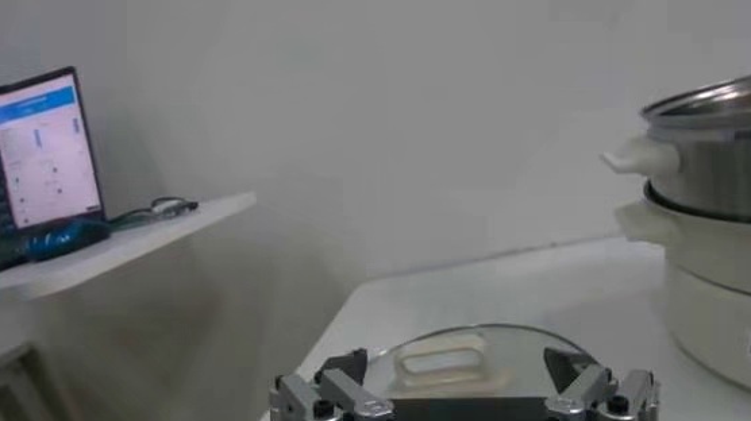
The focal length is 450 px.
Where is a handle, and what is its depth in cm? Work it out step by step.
Pixel: (647, 157)
Opposite edges: (601, 156), (678, 156)
Apparent span = 678 - 601 = 77 px
Actual span ≈ 6.3 cm
Distance from the camera = focal length × actual span / apparent span = 450 × 6.3 / 77 = 36.8 cm
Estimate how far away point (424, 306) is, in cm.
63.8
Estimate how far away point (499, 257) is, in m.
0.758
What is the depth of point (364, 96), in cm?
70.4
